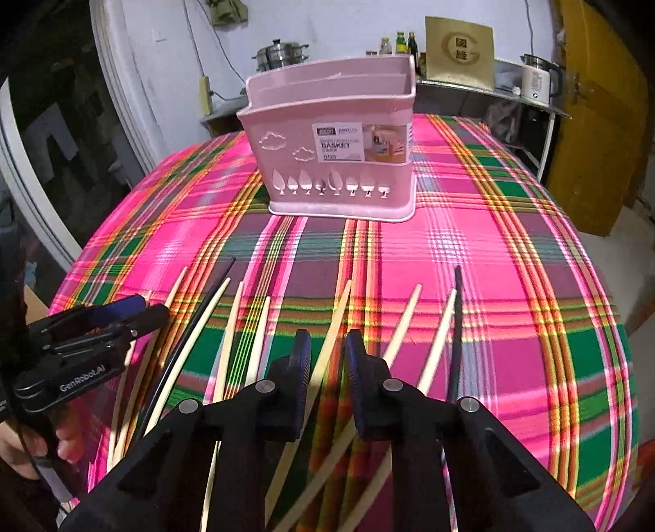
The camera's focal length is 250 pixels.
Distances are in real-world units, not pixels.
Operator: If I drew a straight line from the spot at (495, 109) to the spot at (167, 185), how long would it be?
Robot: 57.0 inches
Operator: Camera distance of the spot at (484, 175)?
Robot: 9.6 inches
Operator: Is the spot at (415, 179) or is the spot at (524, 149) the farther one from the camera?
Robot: the spot at (524, 149)
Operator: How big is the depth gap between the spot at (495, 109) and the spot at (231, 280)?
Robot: 26.6 inches
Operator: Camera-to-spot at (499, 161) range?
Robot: 10.4 inches
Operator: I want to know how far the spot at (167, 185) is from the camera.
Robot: 15.2 inches
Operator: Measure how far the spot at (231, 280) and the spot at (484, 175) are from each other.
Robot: 11.8 inches
